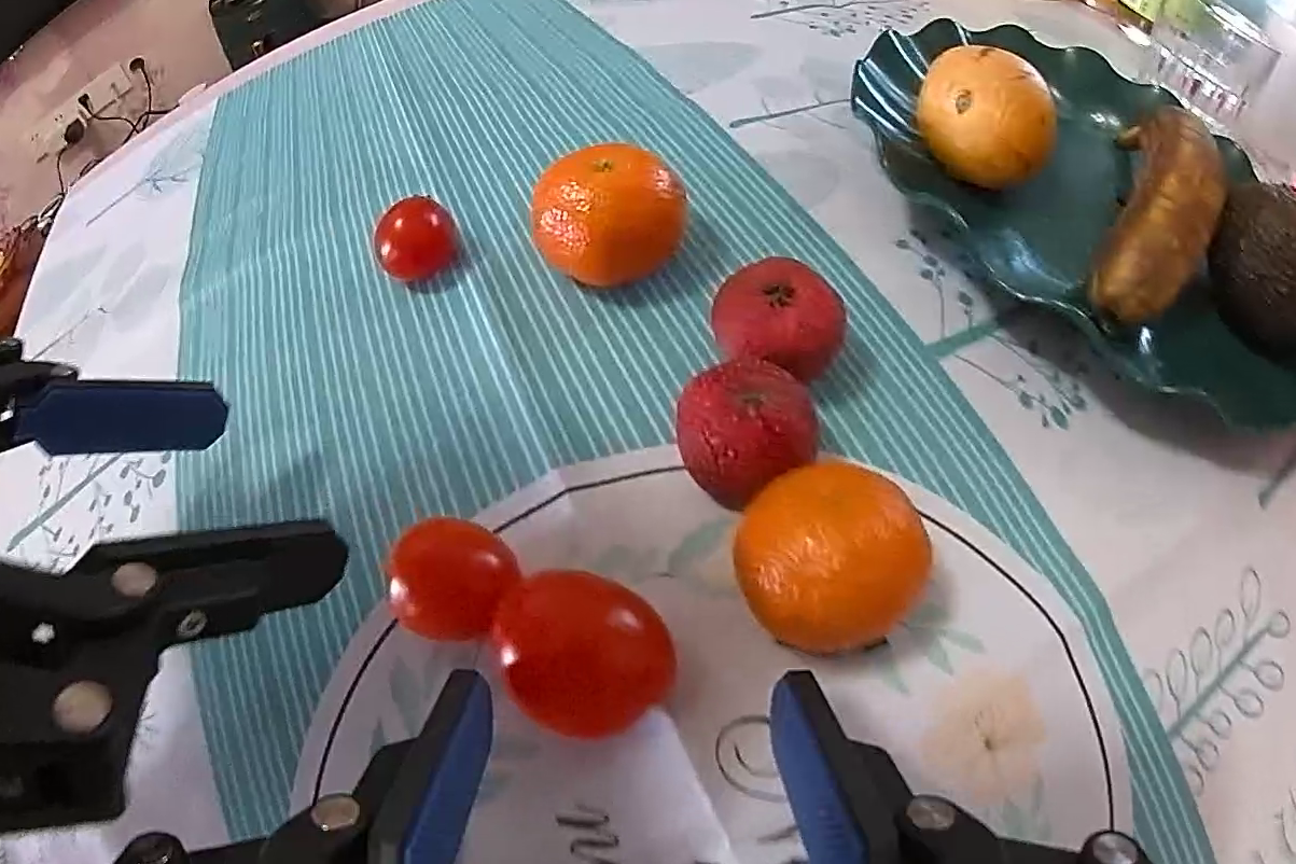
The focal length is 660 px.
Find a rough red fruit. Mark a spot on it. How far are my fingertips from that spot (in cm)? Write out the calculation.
Where the fingertips would meet: pixel (636, 695), depth ~ 12.9 cm
Rough red fruit: pixel (747, 429), depth ~ 13.9 cm
Forward = object depth - fingertip depth = 13.9 - 12.9 = 1.0 cm
Right of the fingertips ~ 2.4 cm
Down from the fingertips ~ -5.4 cm
Total distance = sqrt(forward**2 + right**2 + down**2) = sqrt(1.0**2 + 2.4**2 + (-5.4)**2) = 6.0 cm
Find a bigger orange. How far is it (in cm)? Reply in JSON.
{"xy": [608, 213], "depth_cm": 16.4}
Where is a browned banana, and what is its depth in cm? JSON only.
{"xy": [1161, 213], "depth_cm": 14.0}
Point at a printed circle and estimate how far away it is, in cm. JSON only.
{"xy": [1004, 741], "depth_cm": 12.8}
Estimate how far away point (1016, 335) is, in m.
0.174
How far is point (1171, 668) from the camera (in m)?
0.128
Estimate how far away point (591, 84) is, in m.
0.249
